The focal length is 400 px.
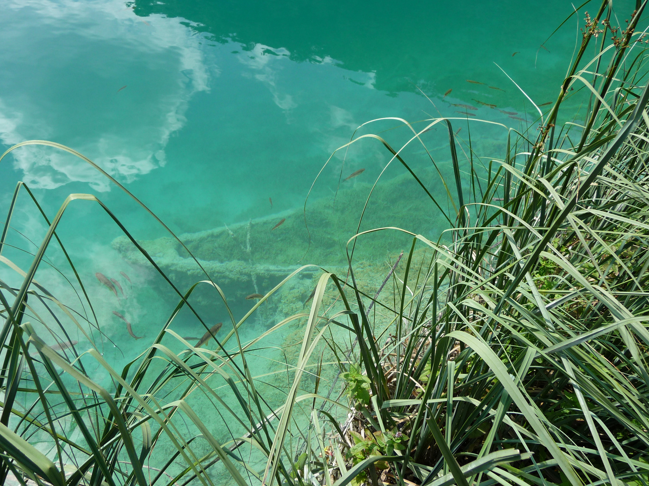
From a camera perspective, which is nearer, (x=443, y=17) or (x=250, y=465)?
(x=250, y=465)

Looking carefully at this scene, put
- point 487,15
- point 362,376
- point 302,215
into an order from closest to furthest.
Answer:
point 362,376 < point 302,215 < point 487,15

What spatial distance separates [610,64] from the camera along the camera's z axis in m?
0.81

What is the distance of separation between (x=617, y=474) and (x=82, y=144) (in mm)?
3489

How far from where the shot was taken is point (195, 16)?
441cm

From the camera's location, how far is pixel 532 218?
919 mm

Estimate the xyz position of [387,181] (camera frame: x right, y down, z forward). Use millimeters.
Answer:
(447, -436, 2836)

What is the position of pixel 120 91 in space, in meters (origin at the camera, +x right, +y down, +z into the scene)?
(-1.75, -1.31, 3.45)

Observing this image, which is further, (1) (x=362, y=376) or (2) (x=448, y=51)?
(2) (x=448, y=51)

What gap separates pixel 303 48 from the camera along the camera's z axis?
13.7ft

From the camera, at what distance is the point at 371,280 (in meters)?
2.22

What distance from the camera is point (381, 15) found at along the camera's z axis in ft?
15.9

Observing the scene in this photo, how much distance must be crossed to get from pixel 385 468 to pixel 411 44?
4.45 meters

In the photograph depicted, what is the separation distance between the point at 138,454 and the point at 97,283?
41.5 inches

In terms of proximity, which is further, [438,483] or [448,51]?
[448,51]

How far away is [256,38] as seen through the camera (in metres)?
4.28

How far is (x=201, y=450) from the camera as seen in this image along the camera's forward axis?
1584 mm

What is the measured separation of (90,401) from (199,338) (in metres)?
0.53

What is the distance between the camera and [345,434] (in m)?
1.03

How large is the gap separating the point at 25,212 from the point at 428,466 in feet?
9.62

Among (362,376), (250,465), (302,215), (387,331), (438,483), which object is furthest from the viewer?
(302,215)

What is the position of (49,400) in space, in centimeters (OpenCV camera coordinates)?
(-123, 70, 179)

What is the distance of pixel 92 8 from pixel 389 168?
3746 millimetres
